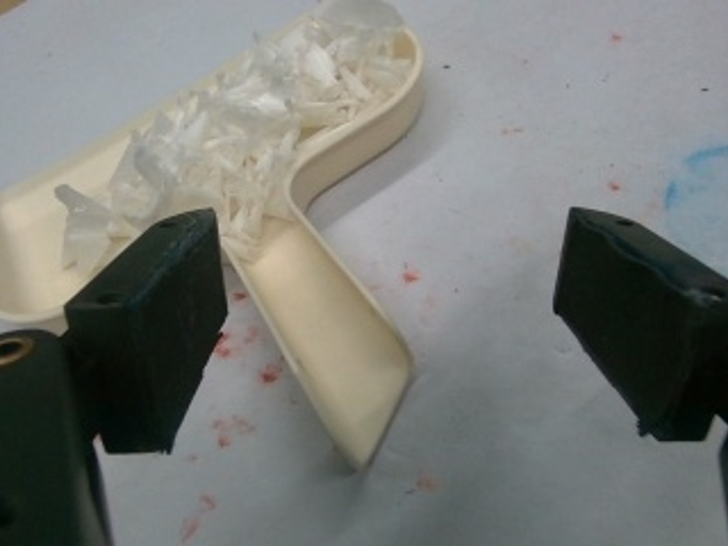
The camera's distance to the surface at (26, 92) comes out to 261 millimeters.
The surface at (287, 453) is at a depth of 130 millimeters.
Of the two, the surface at (367, 39) and the surface at (508, 278), the one nearest the camera is the surface at (508, 278).
Between the surface at (228, 396) and the surface at (679, 371), the one lying at greater depth is the surface at (228, 396).
The scene depth at the surface at (708, 506) is 105 millimeters.
Measured point to point, the surface at (287, 453) and the surface at (679, 371) are 95 millimeters apart.
